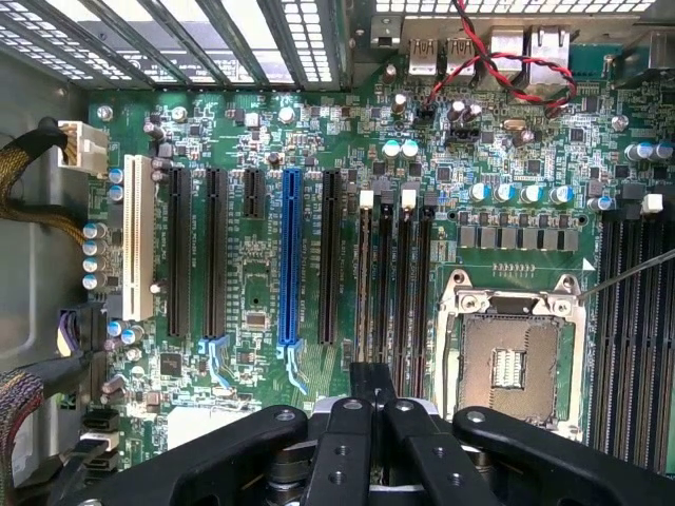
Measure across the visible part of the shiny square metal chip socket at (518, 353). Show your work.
True size ≈ 7.6 cm
Edge pixels: (438, 350), (585, 357)
Size in the image = sqrt((585 - 438)^2 + (357 - 350)^2) = 147 px
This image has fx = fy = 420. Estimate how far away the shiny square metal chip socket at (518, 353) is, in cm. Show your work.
Depth = focal length * true size / size in the image = 420 * 7.6 / 147 = 21.7 cm
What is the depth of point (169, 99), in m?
0.22
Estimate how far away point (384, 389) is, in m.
0.13
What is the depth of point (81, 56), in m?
0.18
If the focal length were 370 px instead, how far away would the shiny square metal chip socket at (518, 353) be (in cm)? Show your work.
Depth = focal length * true size / size in the image = 370 * 7.6 / 147 = 19.1 cm
